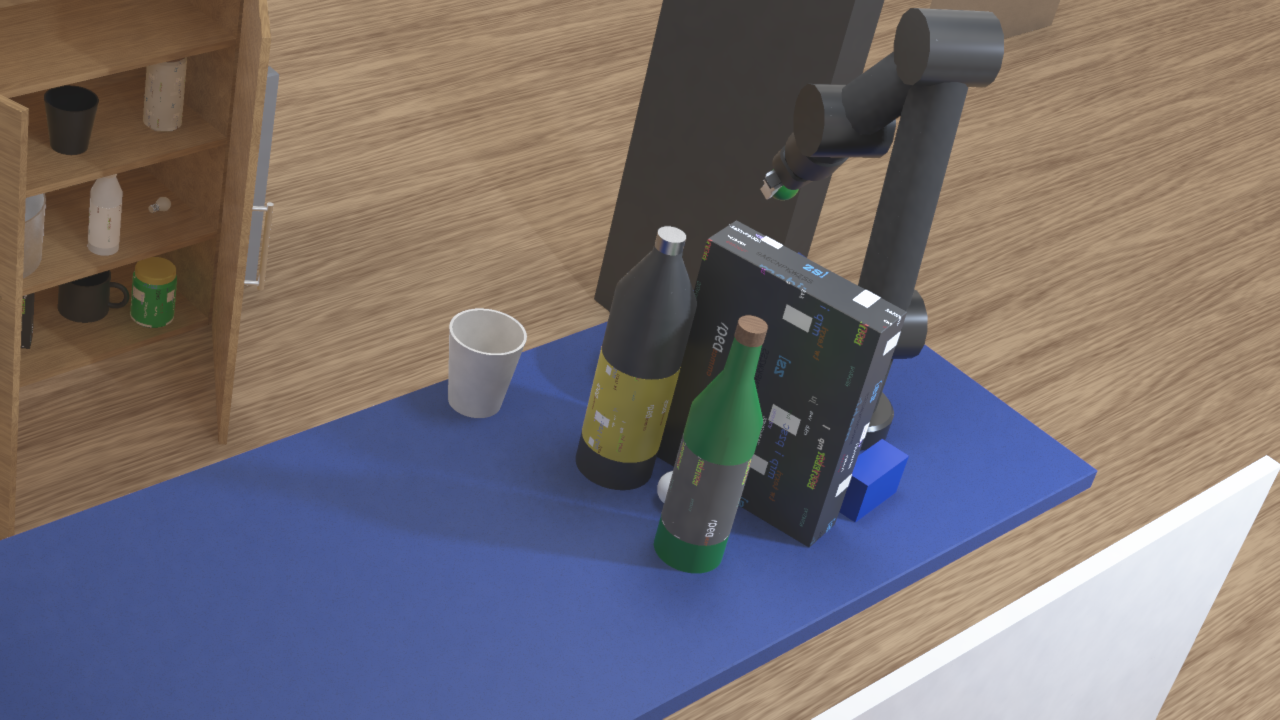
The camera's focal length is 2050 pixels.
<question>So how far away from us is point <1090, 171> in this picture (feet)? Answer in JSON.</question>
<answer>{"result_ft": 16.4}</answer>
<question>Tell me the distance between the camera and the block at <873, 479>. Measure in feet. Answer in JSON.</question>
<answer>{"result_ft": 7.5}</answer>
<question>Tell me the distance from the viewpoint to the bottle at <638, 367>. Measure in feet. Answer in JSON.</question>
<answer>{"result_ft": 7.1}</answer>
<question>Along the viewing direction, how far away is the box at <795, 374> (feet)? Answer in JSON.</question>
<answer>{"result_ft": 7.1}</answer>
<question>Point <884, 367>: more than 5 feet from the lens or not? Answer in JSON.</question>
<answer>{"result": true}</answer>
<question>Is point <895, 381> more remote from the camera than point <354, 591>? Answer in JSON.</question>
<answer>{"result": true}</answer>
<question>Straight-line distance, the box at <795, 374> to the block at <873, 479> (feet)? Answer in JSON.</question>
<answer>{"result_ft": 0.6}</answer>
